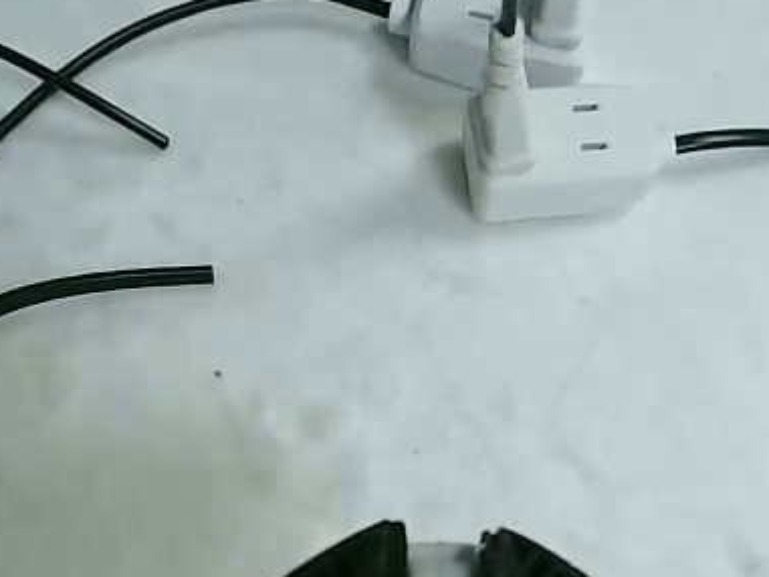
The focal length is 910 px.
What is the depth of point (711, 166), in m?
0.263
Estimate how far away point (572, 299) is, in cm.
24.5
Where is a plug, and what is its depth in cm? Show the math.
Pixel: (598, 146)
Endpoints: (466, 160), (673, 142)
Apparent size = sqrt((673 - 466)^2 + (160 - 142)^2) = 208 px
Physical size: about 5.8 cm
Depth = focal length * physical size / apparent size = 910 * 5.8 / 208 = 25.4 cm
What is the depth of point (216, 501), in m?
0.218
